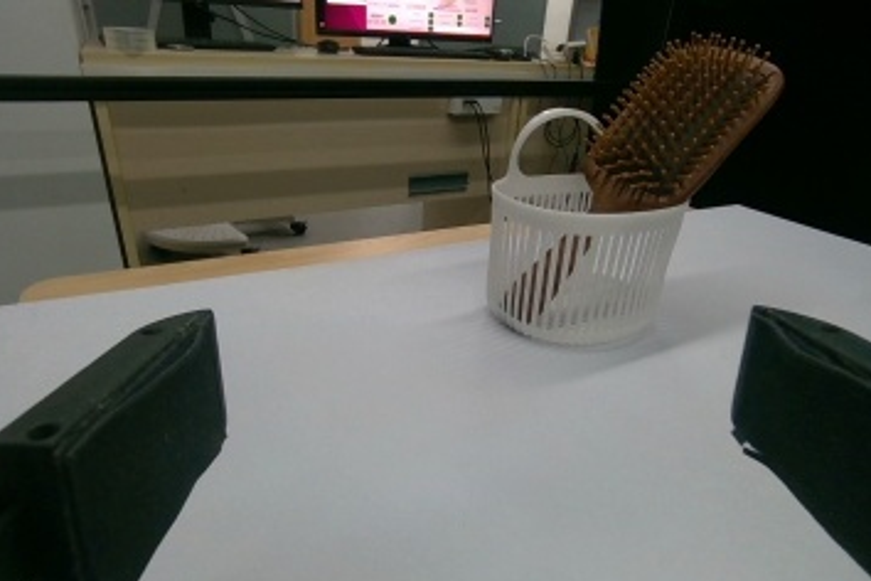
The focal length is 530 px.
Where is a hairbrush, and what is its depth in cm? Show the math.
Pixel: (677, 116)
Endpoints: (628, 87), (719, 167)
Span in the image = sqrt((719 - 628)^2 + (167 - 87)^2) = 121 px
Physical span: about 8.1 cm
Distance = focal length * physical span / span in the image = 530 * 8.1 / 121 = 35.5 cm
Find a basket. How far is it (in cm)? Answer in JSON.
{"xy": [581, 262], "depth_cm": 32.1}
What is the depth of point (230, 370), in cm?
31.3
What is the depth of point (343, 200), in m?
1.553
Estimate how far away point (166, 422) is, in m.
0.073
